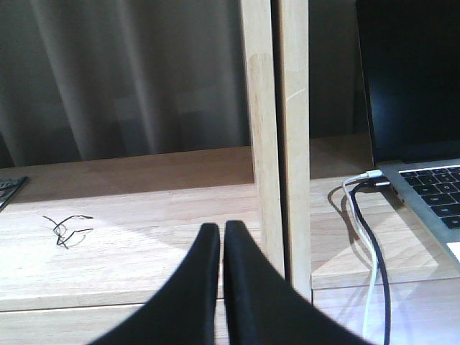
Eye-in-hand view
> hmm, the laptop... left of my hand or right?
Right for the laptop.
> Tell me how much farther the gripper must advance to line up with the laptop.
I'd say 14.7 inches.
